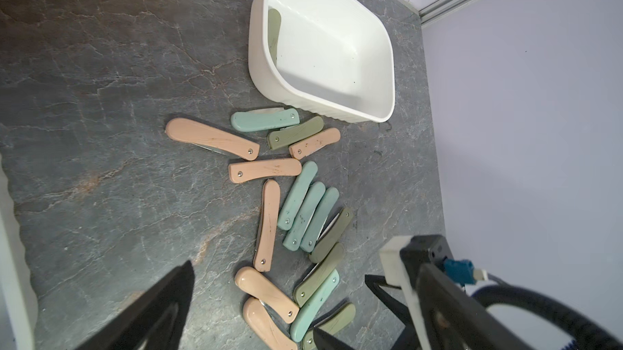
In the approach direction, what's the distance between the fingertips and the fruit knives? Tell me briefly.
Roughly 14.6 cm ahead of the tips.

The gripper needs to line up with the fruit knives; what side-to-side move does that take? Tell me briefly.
Something like 3.5 cm left.

